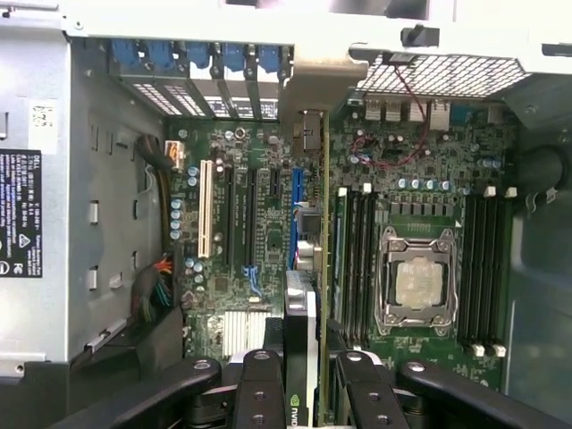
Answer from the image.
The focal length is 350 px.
<question>Between the green motherboard at pixel <421, 171> and the gpu at pixel <302, 314>, how far is it, in cm? Answer in JSON.</question>
<answer>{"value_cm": 25.3}</answer>
<question>Between the spot at pixel <242, 291> and the spot at pixel <54, 379>, how far is it, in cm? Answer in JSON.</question>
<answer>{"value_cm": 16.9}</answer>
<question>Between the spot at pixel <291, 19> and the spot at pixel <250, 242>, how far is it, in cm? Answer in JSON.</question>
<answer>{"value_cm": 19.5}</answer>
